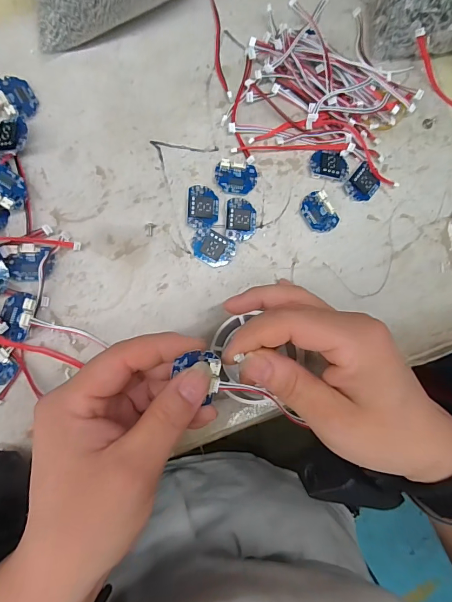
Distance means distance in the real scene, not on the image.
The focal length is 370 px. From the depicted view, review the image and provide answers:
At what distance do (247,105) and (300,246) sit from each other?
0.109 meters

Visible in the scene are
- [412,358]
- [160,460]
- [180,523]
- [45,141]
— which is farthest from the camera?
[180,523]

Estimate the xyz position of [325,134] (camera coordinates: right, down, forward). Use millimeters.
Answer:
(72, -121, 268)

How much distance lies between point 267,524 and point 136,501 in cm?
23.1

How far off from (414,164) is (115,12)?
0.760 feet

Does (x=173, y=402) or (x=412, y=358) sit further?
(x=412, y=358)

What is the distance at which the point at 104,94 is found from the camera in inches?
9.79

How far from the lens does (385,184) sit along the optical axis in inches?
10.73

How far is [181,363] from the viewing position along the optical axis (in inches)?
6.74

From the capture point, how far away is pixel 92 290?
0.235 metres

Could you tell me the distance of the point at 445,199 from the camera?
0.916 feet

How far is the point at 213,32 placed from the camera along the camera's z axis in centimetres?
26.3

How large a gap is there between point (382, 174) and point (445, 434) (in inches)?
7.30

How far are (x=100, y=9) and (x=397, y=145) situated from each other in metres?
0.222

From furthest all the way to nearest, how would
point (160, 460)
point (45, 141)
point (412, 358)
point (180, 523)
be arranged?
point (180, 523), point (412, 358), point (45, 141), point (160, 460)

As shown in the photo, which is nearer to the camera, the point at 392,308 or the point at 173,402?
the point at 173,402

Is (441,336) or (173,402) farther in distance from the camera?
(441,336)

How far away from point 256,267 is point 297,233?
3.9 cm

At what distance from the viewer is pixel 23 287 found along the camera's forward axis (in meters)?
0.229

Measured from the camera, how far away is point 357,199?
0.268 meters

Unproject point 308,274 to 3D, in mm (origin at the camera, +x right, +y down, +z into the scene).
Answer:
(58, -19, 258)

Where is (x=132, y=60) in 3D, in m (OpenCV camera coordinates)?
(-0.065, -0.167, 0.254)

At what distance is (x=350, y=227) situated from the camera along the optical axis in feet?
0.871
